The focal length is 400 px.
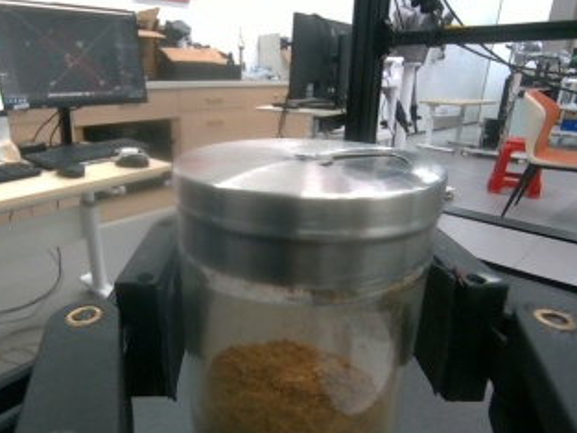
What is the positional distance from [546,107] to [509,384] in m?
2.875

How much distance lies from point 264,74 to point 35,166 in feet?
7.171

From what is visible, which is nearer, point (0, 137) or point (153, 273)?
point (153, 273)

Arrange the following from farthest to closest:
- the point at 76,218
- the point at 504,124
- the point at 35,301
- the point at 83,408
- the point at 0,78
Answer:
the point at 504,124, the point at 35,301, the point at 76,218, the point at 0,78, the point at 83,408

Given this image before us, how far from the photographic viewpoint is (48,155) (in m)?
1.174

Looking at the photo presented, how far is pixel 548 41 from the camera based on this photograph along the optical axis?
3.094 feet

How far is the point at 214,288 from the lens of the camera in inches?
2.65

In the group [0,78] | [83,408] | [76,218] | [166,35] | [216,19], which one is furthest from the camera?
[216,19]

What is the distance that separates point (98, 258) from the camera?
1.500m

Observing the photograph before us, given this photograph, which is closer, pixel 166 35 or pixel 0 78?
pixel 0 78

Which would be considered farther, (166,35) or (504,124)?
(504,124)

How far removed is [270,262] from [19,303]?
6.221ft

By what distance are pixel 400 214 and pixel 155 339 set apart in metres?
0.048

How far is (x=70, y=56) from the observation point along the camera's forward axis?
124.4cm

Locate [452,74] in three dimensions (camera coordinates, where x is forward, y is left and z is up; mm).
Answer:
(5331, -2081, 1816)

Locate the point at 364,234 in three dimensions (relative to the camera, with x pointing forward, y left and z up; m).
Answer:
(0.061, -0.011, -0.003)

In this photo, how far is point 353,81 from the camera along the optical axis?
125.6 centimetres

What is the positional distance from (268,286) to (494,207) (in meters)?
3.196

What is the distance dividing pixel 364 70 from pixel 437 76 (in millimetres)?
4453

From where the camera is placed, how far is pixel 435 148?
4774 millimetres

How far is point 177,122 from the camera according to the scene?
248.4cm

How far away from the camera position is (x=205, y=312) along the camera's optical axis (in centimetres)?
7.1

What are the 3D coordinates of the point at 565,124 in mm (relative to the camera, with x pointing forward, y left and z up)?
(5139, -3309, 1110)
